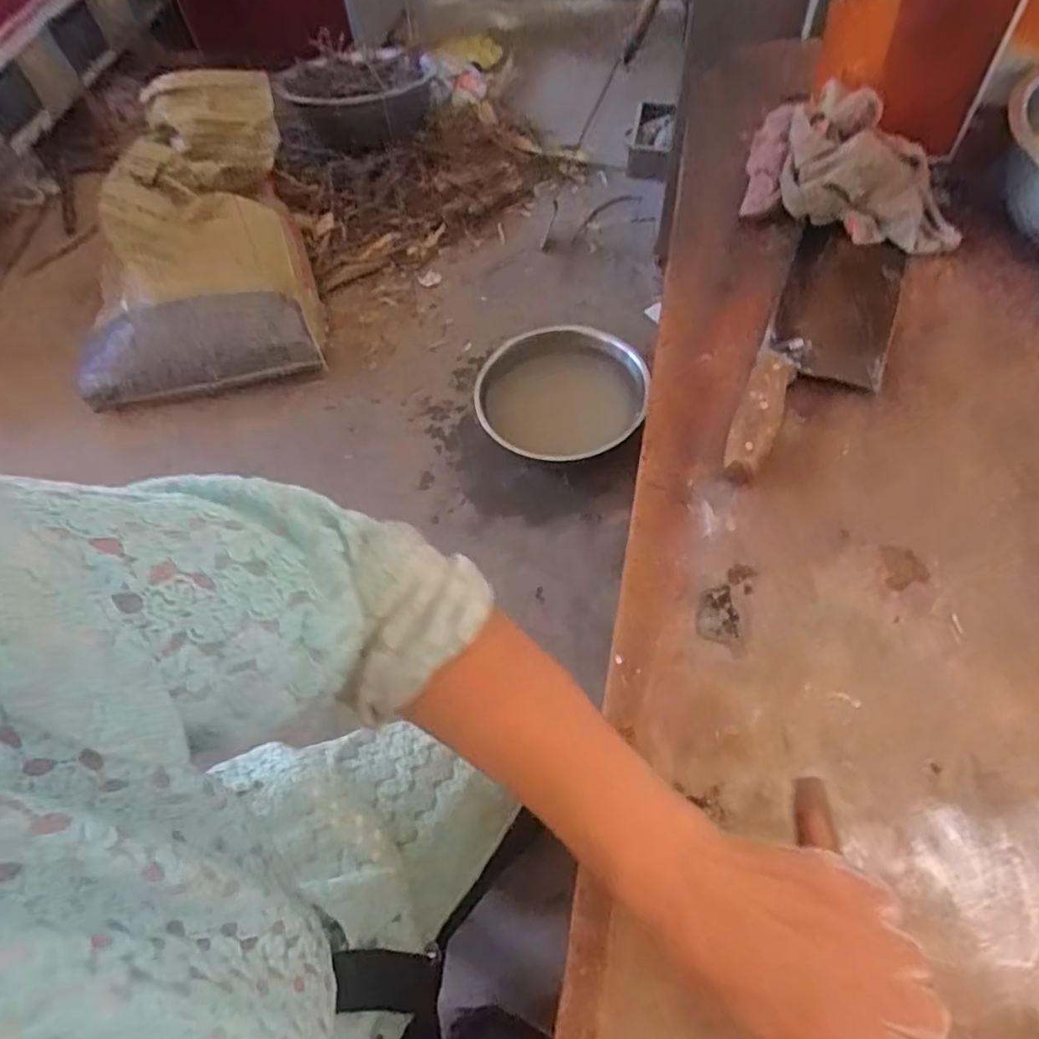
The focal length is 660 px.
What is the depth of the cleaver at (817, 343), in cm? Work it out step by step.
Edges: (837, 227), (747, 480)
Actual size: about 21.5 cm
Apparent size = sqrt((837 - 747)^2 + (480 - 227)^2) = 269 px
Distance from the camera = focal length * actual size / apparent size = 660 * 21.5 / 269 = 52.8 cm
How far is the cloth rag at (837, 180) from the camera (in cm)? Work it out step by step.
Edges: (740, 217), (945, 217)
Actual size: about 18.2 cm
Apparent size = 945 - 740 = 205 px
Distance from the camera = focal length * actual size / apparent size = 660 * 18.2 / 205 = 58.6 cm
